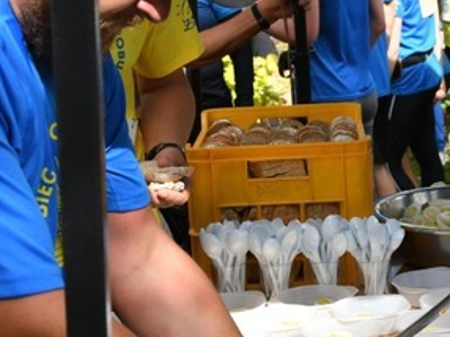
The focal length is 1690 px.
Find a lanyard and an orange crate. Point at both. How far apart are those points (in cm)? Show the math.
Lanyard: pixel (14, 30), depth ≈ 194.8 cm
Orange crate: pixel (280, 194), depth ≈ 351.3 cm
Offset across the image ≈ 20.7 cm
Depth offset = 351.3 - 194.8 = 156.5 cm
Straight-line distance = √(offset across the image² + depth offset²) = √(20.7² + 156.5²) = 157.9 cm
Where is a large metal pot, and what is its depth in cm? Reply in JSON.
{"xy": [447, 238], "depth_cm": 340.5}
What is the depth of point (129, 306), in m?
2.432
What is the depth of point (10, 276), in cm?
182.8
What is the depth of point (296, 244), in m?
3.295
